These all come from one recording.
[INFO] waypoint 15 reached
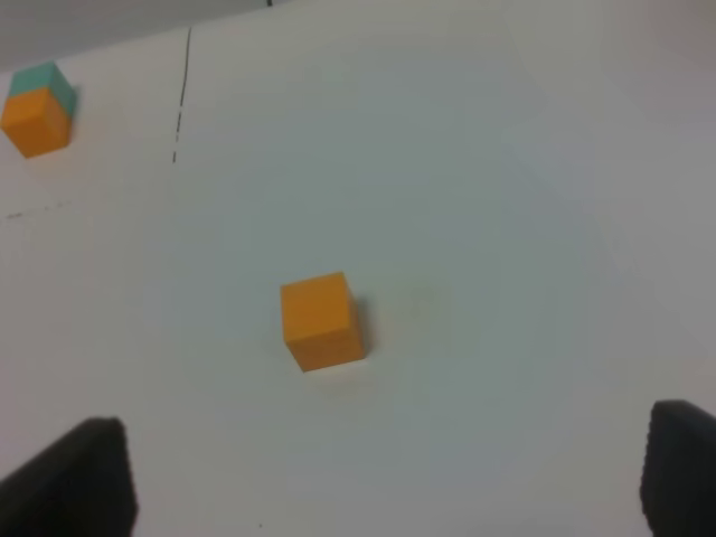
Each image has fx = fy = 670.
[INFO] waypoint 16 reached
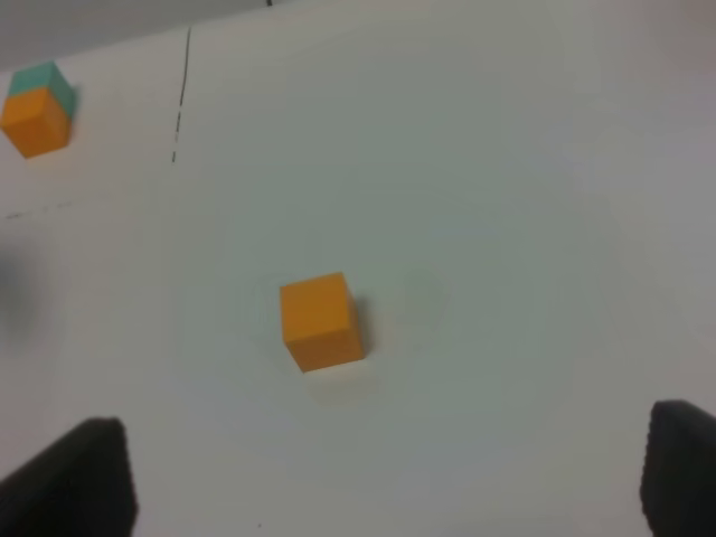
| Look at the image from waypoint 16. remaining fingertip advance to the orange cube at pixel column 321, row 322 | 0.242 meters |
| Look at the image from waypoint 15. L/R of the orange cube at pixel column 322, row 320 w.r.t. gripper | left |
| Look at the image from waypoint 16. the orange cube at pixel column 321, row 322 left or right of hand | left |
